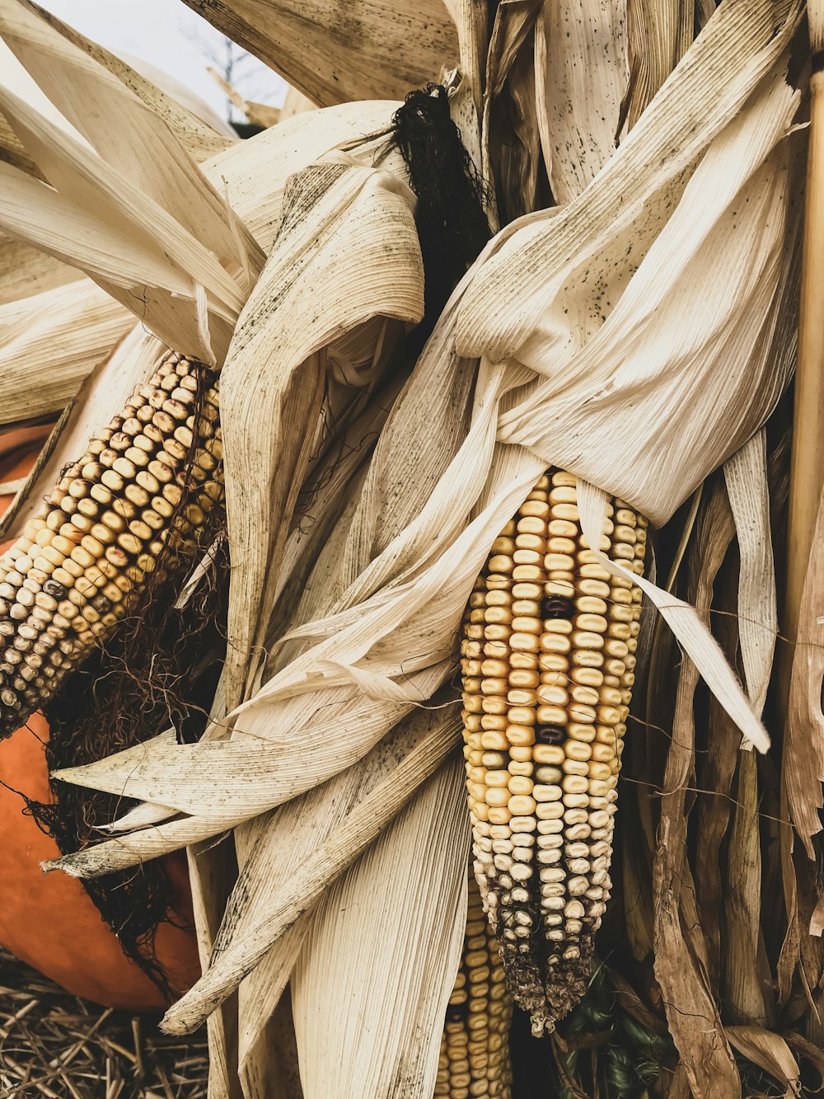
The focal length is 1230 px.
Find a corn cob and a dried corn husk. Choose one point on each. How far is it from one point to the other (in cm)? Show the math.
Corn cob: pixel (550, 735), depth ≈ 31.1 cm
Dried corn husk: pixel (296, 337), depth ≈ 32.5 cm
Offset across the image ≈ 12.1 cm
Depth offset = 32.5 - 31.1 = 1.4 cm
Total distance = √(offset across the image² + depth offset²) = √(12.1² + 1.4²) = 12.2 cm
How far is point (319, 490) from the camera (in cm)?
38.3
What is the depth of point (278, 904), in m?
0.333
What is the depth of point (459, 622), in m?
0.335
